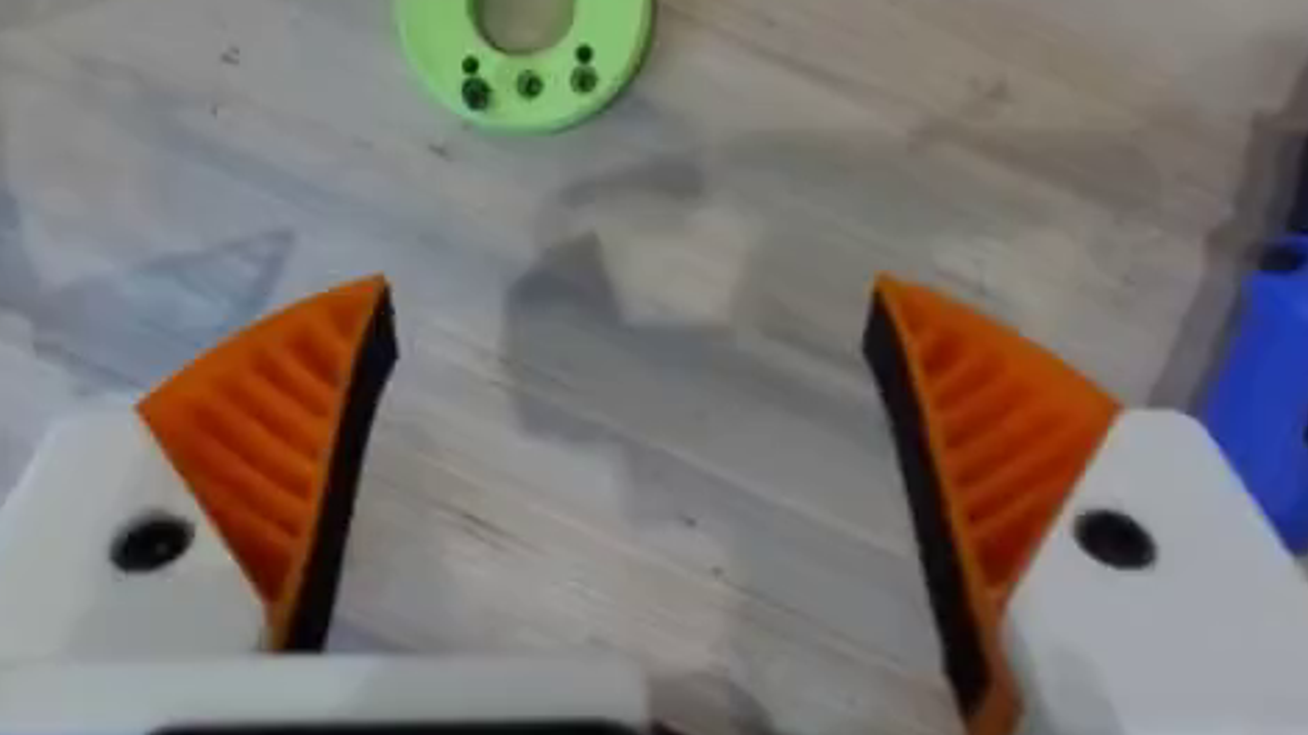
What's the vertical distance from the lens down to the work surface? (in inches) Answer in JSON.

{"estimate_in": 14.8}

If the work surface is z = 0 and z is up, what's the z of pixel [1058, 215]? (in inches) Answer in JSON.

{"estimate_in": 0.0}

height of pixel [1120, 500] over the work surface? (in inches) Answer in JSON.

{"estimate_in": 11.1}

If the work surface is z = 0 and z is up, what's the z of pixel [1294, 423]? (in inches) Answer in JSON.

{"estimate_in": 1.6}

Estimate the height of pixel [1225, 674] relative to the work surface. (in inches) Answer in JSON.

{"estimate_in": 11.8}

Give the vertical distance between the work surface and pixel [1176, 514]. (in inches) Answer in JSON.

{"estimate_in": 11.2}

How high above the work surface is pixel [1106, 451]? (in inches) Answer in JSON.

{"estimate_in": 10.8}

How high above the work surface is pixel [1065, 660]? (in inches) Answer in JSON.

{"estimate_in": 11.7}

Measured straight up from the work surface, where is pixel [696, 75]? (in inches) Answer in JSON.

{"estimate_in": 0.0}

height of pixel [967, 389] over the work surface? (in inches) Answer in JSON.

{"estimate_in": 10.3}

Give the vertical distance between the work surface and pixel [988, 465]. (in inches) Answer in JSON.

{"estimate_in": 10.7}

